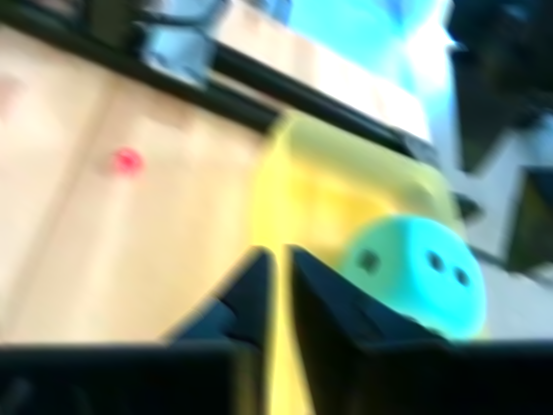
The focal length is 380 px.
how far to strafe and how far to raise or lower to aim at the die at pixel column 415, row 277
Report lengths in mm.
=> right: 103, then down: 82
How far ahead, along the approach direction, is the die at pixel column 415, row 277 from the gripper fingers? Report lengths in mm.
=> 129
